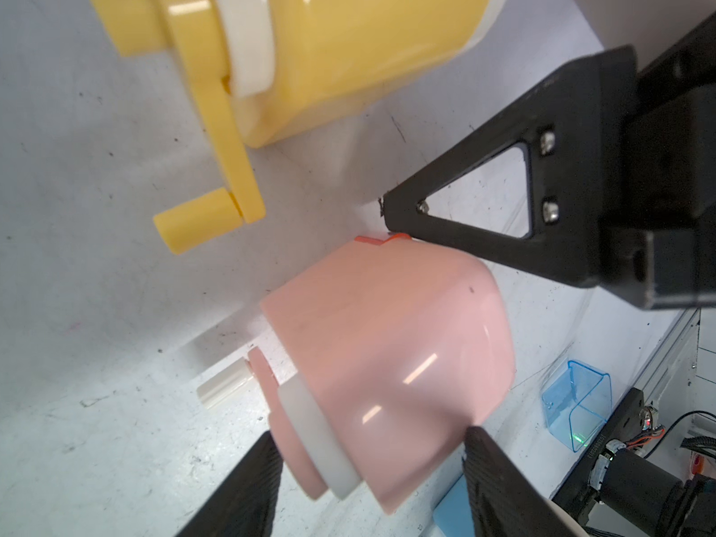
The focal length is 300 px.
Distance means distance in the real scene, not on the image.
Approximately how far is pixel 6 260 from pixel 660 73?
195 mm

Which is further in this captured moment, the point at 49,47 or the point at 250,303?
the point at 250,303

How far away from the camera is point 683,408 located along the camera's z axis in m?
0.49

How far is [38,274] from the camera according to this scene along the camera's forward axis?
0.09 m

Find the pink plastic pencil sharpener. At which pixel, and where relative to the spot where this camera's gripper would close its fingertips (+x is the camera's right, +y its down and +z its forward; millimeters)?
(385, 354), offset (8, -31, -21)

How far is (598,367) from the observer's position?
33.2cm

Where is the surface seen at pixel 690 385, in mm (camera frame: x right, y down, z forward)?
(548, 181, 498)

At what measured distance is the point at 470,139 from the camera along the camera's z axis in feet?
0.36

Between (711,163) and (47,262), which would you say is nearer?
(711,163)

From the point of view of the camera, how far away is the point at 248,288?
0.13 m

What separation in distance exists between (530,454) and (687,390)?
1.380 ft

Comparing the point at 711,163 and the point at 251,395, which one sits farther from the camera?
the point at 251,395

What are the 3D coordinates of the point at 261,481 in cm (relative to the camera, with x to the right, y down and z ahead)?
(-2.5, 5.1, 7.7)

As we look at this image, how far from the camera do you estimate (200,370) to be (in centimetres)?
12.3

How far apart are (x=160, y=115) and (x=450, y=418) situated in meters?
0.13

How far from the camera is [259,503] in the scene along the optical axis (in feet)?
0.25

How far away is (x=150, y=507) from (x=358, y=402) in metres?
0.12

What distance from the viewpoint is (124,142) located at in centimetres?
9.8
